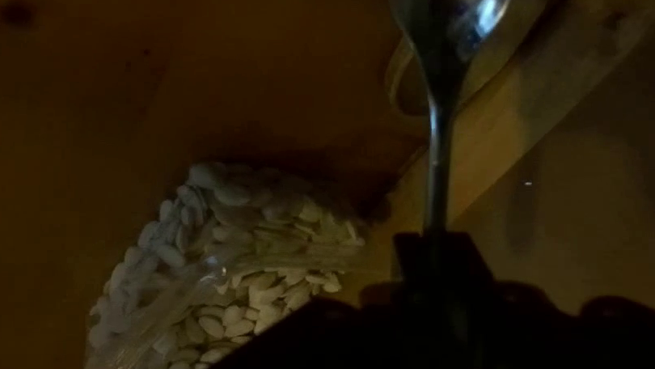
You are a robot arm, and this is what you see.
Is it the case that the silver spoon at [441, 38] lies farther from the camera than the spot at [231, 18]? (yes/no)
No
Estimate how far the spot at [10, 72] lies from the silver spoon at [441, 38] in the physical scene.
The distance is about 14.3 cm.
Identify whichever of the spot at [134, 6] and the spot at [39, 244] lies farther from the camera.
Farther: the spot at [39, 244]
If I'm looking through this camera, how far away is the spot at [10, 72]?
The depth is 19.7 cm.
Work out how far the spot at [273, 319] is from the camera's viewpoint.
Somewhere near 33.2 cm.
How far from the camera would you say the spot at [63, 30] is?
Approximately 19.2 cm.
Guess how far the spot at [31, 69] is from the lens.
Around 19.9 cm.
